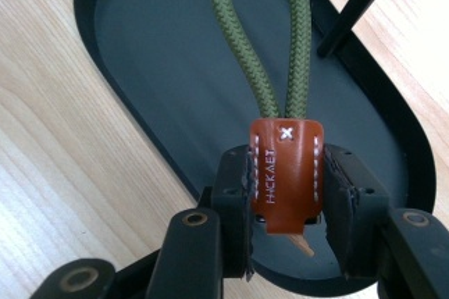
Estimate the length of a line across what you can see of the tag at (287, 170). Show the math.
Real span: about 3.1 cm
Edges: (287, 118), (287, 232)
Apparent span = 232 - 118 = 114 px
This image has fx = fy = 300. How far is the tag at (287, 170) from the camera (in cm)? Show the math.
Distance = focal length * real span / apparent span = 300 * 3.1 / 114 = 8.2 cm
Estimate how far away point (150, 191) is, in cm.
21.1
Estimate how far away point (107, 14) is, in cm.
22.0
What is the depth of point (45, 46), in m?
0.213
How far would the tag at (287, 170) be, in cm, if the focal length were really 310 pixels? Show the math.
Distance = focal length * real span / apparent span = 310 * 3.1 / 114 = 8.4 cm
